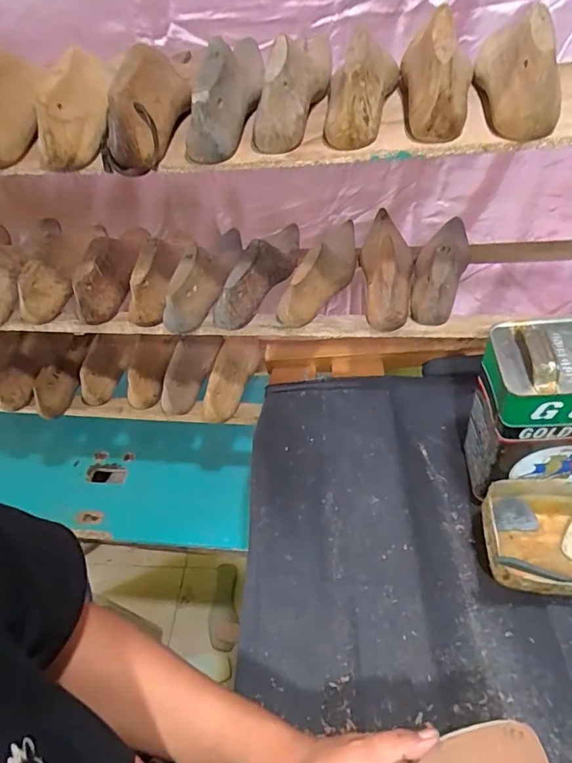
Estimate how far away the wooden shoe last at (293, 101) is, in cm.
52.0
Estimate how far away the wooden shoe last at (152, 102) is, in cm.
53.8
